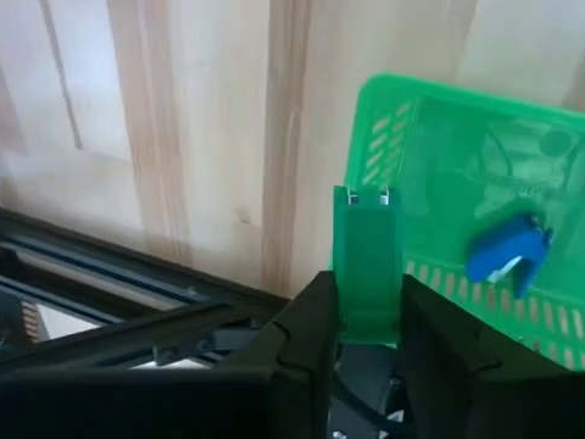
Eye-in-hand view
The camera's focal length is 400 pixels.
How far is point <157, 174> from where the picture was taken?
It's roughly 0.245 meters from the lens.
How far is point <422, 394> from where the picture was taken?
It's roughly 0.079 meters from the lens.
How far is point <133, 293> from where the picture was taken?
It's roughly 0.281 meters from the lens.
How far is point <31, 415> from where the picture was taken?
It's roughly 0.038 meters from the lens.
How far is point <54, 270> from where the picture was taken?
It's roughly 0.305 meters from the lens.
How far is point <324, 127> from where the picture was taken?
It's roughly 0.190 meters from the lens.
